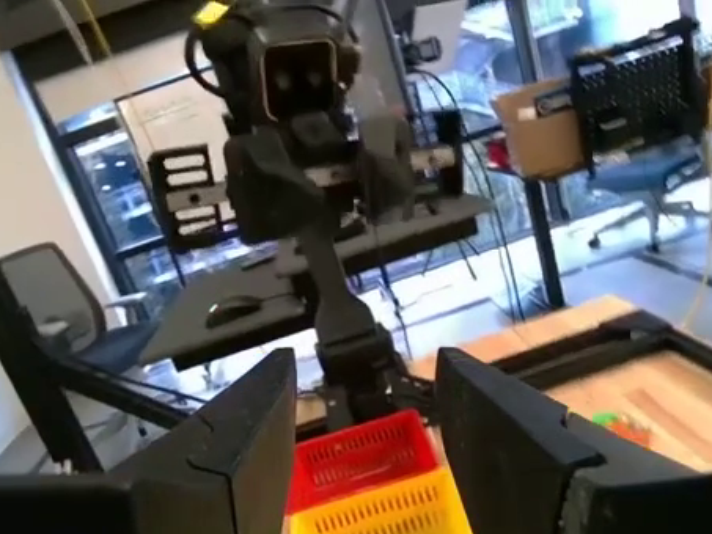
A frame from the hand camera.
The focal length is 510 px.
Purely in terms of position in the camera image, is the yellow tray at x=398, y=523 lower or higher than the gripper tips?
lower

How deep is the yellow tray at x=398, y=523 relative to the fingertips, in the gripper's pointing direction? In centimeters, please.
26.0cm

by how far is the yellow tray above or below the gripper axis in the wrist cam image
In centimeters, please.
31.6cm down

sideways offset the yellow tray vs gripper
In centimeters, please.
5.6cm right

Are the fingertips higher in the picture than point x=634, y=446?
yes

